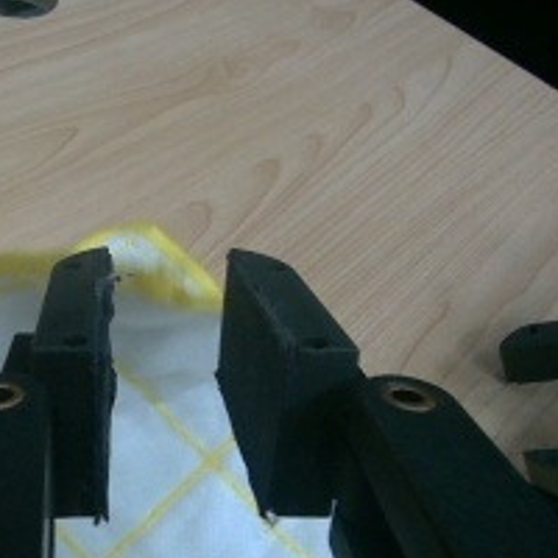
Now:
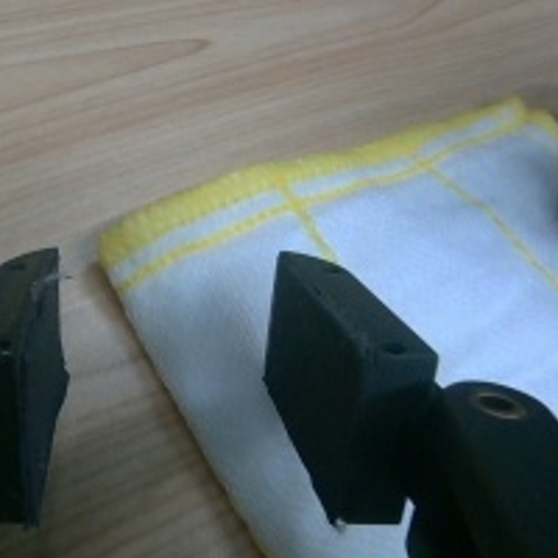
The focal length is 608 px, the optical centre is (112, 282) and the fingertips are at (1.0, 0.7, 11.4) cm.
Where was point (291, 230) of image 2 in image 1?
out of view
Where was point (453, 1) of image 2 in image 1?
[81, 137]
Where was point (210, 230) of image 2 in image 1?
out of view
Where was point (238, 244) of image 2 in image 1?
out of view
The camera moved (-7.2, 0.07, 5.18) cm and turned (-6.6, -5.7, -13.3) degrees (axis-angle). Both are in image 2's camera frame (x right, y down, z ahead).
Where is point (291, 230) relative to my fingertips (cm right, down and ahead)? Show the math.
In image 1: out of view, so can't triangulate
Depth by eye ≈ 11.4 cm
Right of the camera = (x - centre x) · depth / focal length = (291 - 112) · 11.4 / 608 = 3.4 cm
Down from the camera = (y - centre y) · depth / focal length = (230 - 282) · 11.4 / 608 = -1.0 cm
Offset = (right, down, depth) - fingertips = (3.4, -1.0, 11.4) - (1.0, 0.7, 11.4) = (2.4, -1.7, 0.0) cm
Between the fingers? maybe
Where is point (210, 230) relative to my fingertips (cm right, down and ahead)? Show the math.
In image 1: out of view, so can't triangulate
Depth by eye ≈ 10.9 cm
Right of the camera = (x - centre x) · depth / focal length = (210 - 112) · 10.9 / 608 = 1.8 cm
Down from the camera = (y - centre y) · depth / focal length = (230 - 282) · 10.9 / 608 = -0.9 cm
Offset = (right, down, depth) - fingertips = (1.8, -0.9, 10.9) - (1.0, 0.7, 11.4) = (0.8, -1.6, -0.5) cm
Between the fingers? maybe
